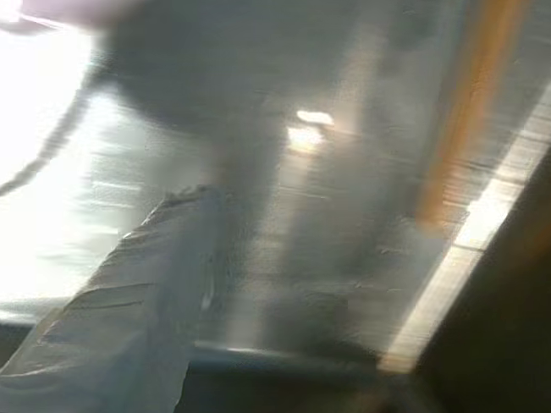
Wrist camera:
<question>is the camera less than 10cm away from the point at (255, 178)
a) Yes
b) No</question>
<answer>b</answer>
<question>Quick one: the point at (355, 379) nearer the lens than the point at (50, 99)?
a) No
b) Yes</question>
<answer>a</answer>
<question>Is it the case that the point at (504, 278) lies farther from the camera than the point at (207, 140)?
a) Yes
b) No</question>
<answer>a</answer>
<question>Distance, the point at (504, 278) to the point at (272, 329)?
a) 15cm
b) 28cm</question>
<answer>a</answer>
<question>Find the depth of the point at (503, 311).
a) 12cm
b) 19cm
c) 32cm</question>
<answer>c</answer>
